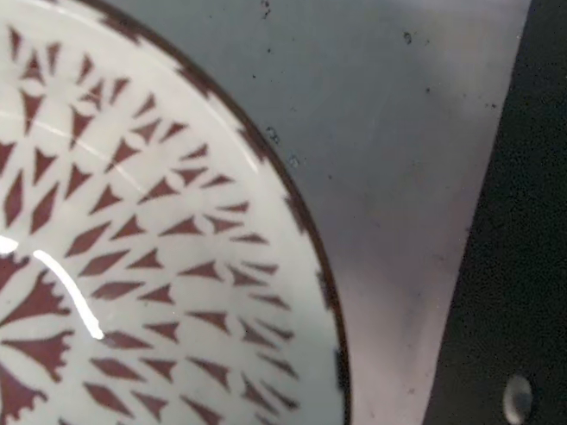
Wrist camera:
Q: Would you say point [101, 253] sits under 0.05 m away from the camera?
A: nope
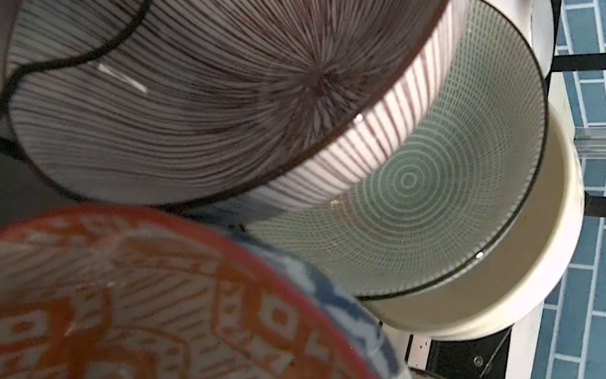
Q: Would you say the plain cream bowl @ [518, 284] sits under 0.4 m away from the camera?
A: yep
